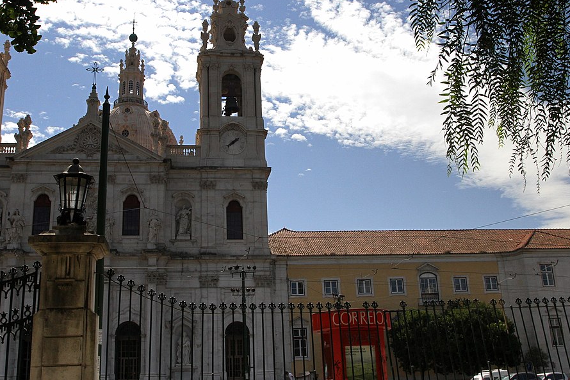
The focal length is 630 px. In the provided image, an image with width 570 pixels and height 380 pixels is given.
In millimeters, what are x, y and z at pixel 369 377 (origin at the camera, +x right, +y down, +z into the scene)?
(3601, 8036, 27194)

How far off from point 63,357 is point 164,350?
24.5 meters

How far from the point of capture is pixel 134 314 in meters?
32.3

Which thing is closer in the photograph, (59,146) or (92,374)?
(92,374)

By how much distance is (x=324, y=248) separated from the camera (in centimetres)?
4146

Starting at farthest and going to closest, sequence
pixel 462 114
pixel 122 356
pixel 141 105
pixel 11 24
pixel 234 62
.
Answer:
pixel 141 105
pixel 234 62
pixel 122 356
pixel 11 24
pixel 462 114

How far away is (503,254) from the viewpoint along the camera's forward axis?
139ft

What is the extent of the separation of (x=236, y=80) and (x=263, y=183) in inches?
275

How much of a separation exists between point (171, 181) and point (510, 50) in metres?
32.1

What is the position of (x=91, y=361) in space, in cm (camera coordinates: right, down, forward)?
(-263, 233, 854)

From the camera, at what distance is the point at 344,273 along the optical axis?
40.4 metres

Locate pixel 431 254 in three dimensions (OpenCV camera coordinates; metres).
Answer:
(9.73, 4.28, 41.95)

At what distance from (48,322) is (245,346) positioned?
4.72 meters

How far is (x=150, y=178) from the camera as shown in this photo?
113 feet

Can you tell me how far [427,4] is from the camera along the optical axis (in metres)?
4.50

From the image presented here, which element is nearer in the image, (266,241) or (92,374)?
(92,374)

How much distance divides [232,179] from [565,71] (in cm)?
3164

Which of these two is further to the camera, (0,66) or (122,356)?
(0,66)

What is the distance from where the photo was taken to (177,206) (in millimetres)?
35281

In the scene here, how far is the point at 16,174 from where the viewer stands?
110 feet

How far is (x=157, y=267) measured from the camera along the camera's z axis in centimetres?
3294

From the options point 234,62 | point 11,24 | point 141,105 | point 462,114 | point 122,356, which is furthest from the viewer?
point 141,105

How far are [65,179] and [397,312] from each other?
5.90 m
